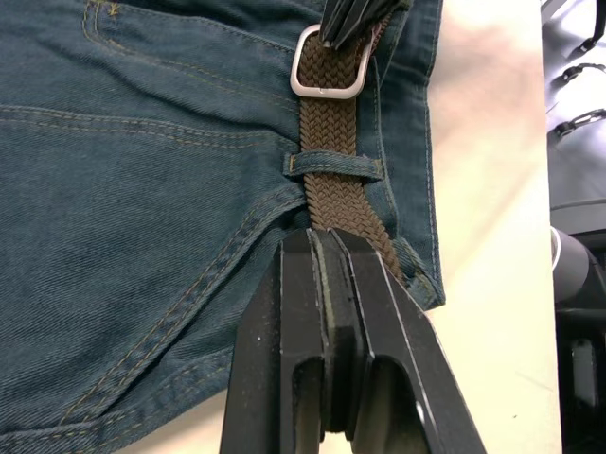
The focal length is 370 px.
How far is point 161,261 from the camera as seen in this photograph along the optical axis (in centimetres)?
15.7

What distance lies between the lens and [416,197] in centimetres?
18.9

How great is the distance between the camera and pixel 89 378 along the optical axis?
0.135 meters

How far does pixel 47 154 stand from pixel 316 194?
125 mm

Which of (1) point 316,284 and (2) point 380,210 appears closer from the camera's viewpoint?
(1) point 316,284

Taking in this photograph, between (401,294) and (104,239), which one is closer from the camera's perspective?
(401,294)

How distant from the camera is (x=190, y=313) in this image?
0.475 ft

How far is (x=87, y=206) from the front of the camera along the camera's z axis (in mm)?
162

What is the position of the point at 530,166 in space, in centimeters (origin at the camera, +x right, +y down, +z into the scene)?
(15.1, -3.8, 24.1)

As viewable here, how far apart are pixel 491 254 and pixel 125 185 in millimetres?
193

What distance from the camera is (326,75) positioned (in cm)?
18.7

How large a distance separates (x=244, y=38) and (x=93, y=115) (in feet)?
0.310

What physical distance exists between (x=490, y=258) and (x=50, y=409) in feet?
0.698

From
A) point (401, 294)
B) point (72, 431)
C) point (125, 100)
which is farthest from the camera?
point (125, 100)

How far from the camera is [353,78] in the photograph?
186 mm

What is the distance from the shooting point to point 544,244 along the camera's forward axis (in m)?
0.214

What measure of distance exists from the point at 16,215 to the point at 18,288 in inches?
1.29

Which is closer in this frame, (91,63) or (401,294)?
(401,294)

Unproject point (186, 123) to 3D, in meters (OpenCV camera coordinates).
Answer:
(-0.058, -0.051, 0.187)

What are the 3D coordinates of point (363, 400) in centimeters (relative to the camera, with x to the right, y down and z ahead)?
(1.0, 2.9, 6.1)

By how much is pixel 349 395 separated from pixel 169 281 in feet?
0.366

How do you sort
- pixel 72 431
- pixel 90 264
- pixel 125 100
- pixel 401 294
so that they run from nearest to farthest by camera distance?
pixel 401 294 → pixel 72 431 → pixel 90 264 → pixel 125 100

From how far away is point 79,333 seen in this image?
0.141 m
